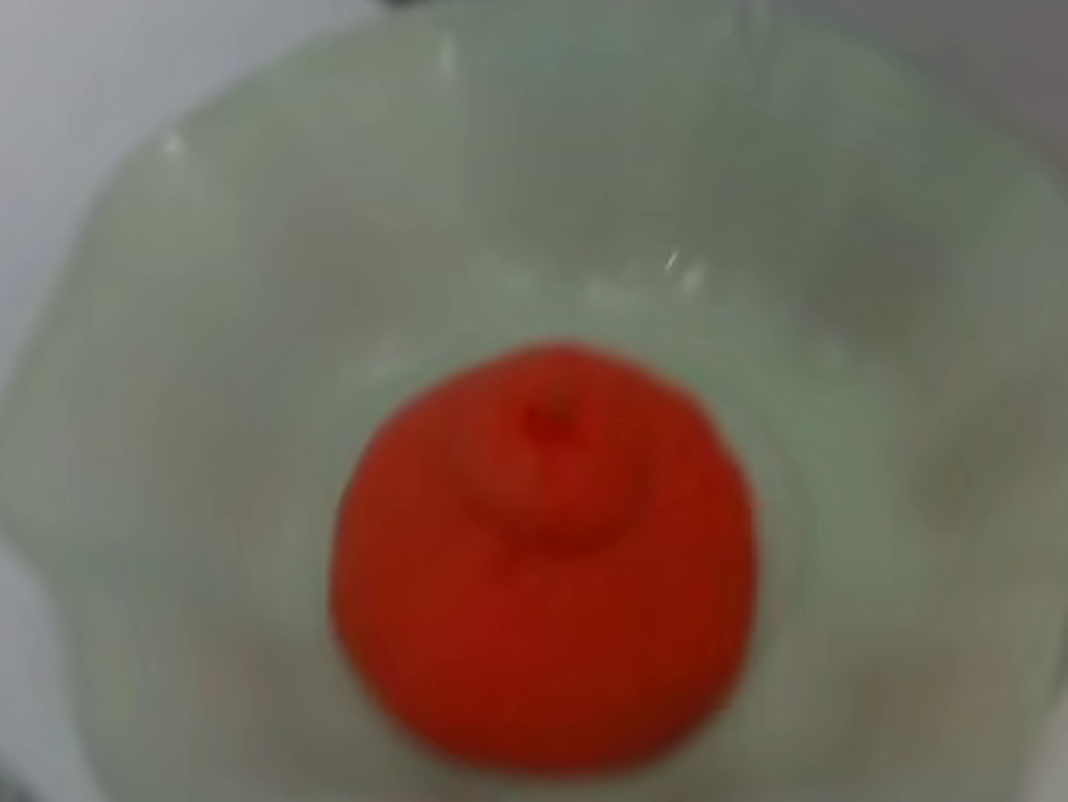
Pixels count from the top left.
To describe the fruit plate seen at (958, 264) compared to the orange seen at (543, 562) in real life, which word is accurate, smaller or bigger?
Bigger.
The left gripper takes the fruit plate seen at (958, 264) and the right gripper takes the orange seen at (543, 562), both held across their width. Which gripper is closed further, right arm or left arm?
Right arm.
